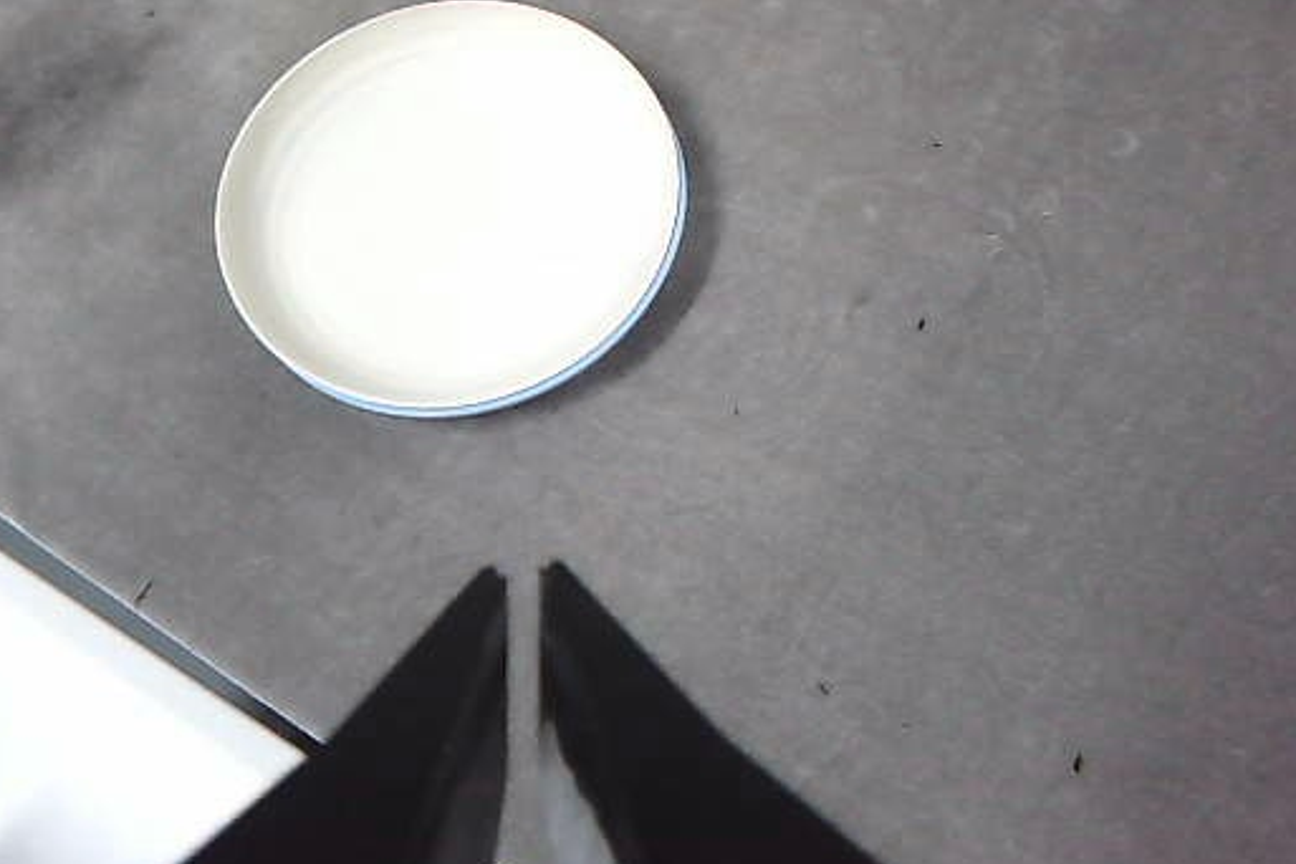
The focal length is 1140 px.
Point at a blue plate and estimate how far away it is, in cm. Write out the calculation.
Location: (642, 286)
Edges: (291, 368), (612, 46)
Size in pixels = √((612 - 291)² + (368 - 46)²) = 455 px
True size ≈ 20.1 cm
Distance from the camera = focal length × true size / size in pixels = 1140 × 20.1 / 455 = 50.4 cm
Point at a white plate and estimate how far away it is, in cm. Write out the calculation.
Location: (448, 200)
Edges: (291, 368), (612, 46)
Size in pixels = √((612 - 291)² + (368 - 46)²) = 455 px
True size ≈ 20.1 cm
Distance from the camera = focal length × true size / size in pixels = 1140 × 20.1 / 455 = 50.4 cm
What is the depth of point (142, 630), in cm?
45.8
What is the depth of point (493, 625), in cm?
10.7
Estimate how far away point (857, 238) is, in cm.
47.1
